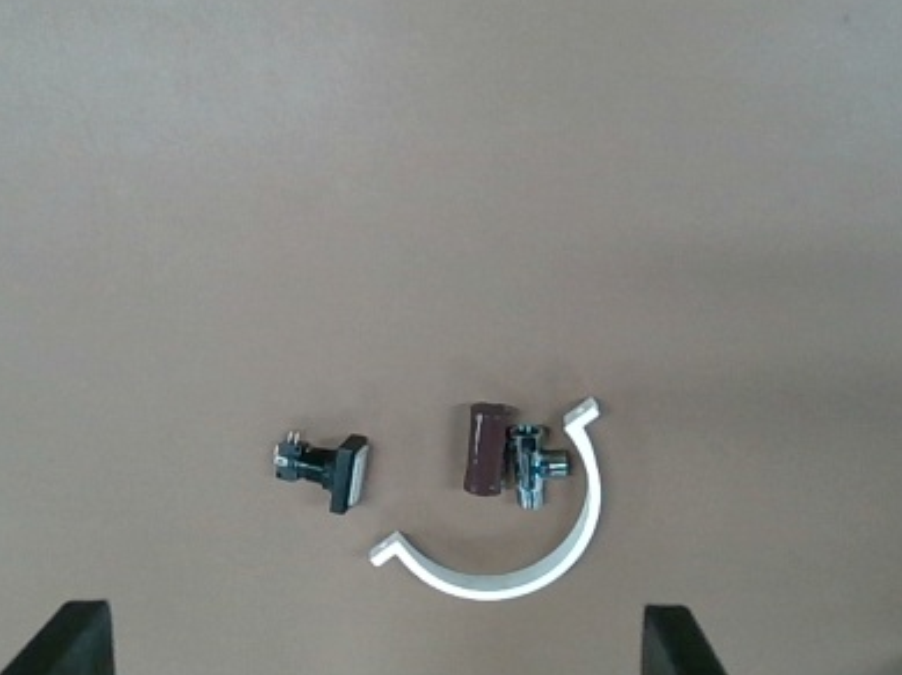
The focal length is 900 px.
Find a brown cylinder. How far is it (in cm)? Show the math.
Position in the image: (490, 421)
Edges: (485, 496), (494, 403)
Span in pixels = sqrt((494 - 485)^2 + (496 - 403)^2) = 93 px
True span ≈ 6.6 cm
Depth = focal length * true span / span in pixels = 900 * 6.6 / 93 = 63.9 cm
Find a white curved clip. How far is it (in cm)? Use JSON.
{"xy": [469, 585], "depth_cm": 66.4}
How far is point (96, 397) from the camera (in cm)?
66.5
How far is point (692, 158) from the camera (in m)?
0.61
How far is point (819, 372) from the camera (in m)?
0.63
